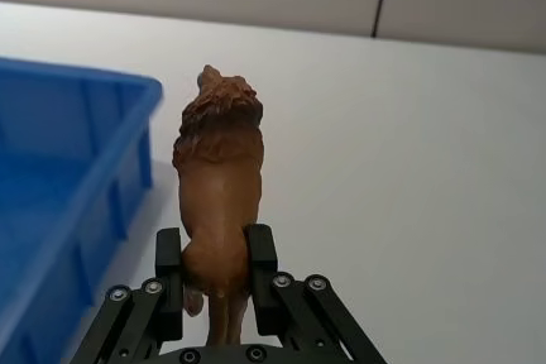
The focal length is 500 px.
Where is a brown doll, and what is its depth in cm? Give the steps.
Location: (220, 143)
Opposite edges: (180, 205), (258, 205)
Apparent span = 258 − 180 = 78 px
Real span ≈ 2.7 cm
Depth = focal length × real span ÷ apparent span = 500 × 2.7 ÷ 78 = 17.3 cm
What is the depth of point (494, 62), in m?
0.482
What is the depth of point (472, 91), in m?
0.436
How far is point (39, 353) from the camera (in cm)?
20.2
